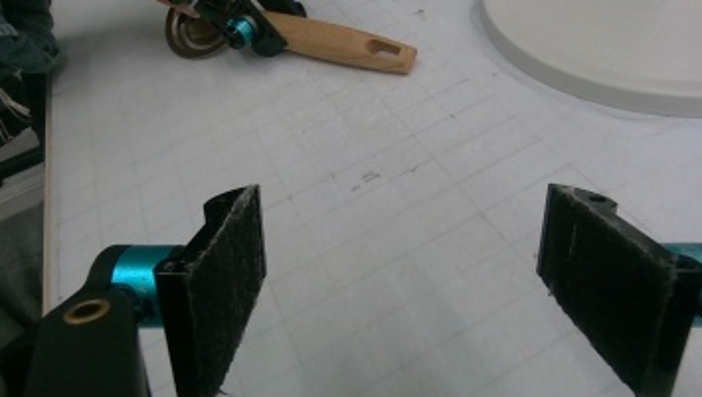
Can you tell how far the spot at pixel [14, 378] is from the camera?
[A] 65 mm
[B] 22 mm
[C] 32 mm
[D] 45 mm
A
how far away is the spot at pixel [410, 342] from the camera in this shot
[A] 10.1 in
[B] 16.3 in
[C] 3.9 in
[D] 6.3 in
D
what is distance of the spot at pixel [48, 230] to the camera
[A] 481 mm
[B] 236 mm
B
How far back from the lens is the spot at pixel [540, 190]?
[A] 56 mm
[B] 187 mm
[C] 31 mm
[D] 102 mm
B
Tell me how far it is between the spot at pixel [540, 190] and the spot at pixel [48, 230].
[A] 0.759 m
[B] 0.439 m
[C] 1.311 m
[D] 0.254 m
D
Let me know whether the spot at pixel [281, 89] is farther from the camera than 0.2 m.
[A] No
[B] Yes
B
